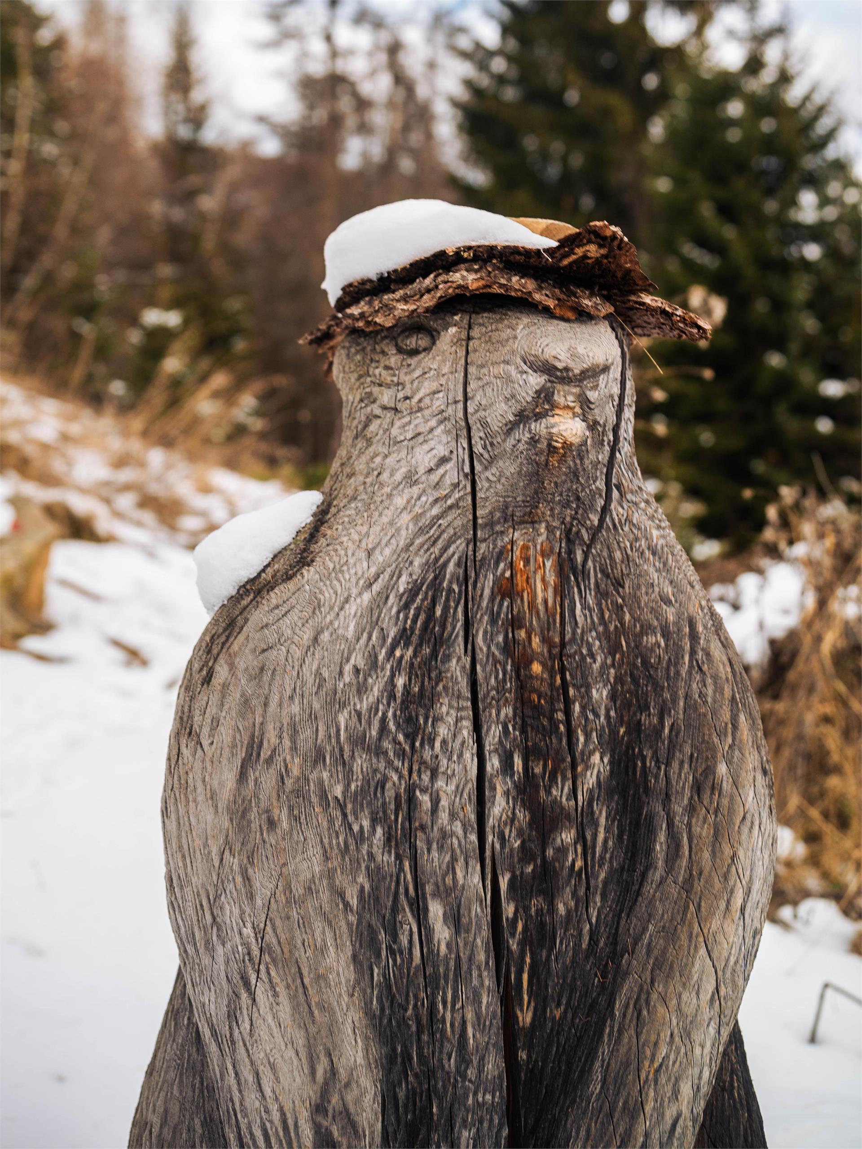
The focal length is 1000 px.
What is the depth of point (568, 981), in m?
0.69
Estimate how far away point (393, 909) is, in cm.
65.8
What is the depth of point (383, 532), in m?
0.69
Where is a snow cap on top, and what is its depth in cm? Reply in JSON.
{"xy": [413, 237], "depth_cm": 70.6}
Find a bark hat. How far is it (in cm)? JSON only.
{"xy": [486, 262], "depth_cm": 68.8}
